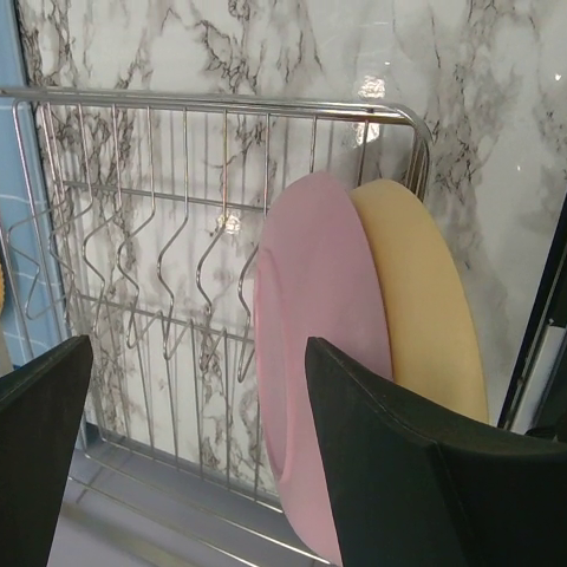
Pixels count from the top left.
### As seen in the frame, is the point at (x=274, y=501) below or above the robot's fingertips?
below

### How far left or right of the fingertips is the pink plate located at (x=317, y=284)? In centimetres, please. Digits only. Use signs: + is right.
4

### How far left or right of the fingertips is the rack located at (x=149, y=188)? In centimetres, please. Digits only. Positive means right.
-5

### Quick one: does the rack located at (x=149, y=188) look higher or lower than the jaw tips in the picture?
higher

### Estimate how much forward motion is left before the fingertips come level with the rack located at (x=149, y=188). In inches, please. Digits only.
9

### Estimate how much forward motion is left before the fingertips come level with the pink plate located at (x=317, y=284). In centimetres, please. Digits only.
3

